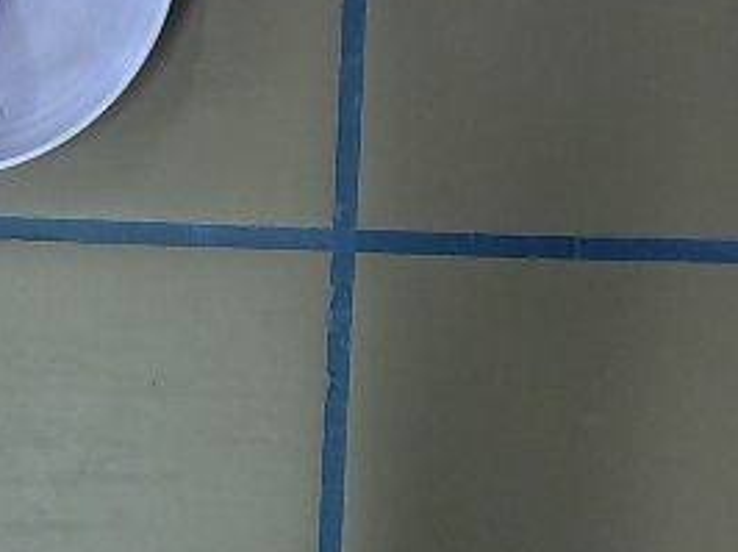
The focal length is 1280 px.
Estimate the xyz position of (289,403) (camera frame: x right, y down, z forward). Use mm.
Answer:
(-34, 55, 548)

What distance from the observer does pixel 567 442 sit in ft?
1.819

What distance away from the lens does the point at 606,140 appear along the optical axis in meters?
0.549

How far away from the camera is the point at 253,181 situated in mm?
542

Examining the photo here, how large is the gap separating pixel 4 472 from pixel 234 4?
8.79 inches

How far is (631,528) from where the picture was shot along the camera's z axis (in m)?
0.558

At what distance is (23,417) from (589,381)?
0.243 m

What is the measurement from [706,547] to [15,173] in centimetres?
33.6

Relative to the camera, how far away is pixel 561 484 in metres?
0.555

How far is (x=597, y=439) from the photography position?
55.5cm

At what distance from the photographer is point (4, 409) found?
54.2 cm

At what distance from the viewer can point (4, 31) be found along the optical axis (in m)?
0.531

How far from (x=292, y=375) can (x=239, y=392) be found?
2.4 cm

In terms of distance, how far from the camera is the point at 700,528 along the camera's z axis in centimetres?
55.9

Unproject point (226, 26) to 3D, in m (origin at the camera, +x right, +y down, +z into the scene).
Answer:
(-0.060, -0.105, 0.538)

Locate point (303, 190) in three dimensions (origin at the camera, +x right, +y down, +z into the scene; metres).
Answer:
(-0.028, -0.036, 0.543)

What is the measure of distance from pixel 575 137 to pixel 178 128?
0.547 ft

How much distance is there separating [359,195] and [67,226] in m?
0.124
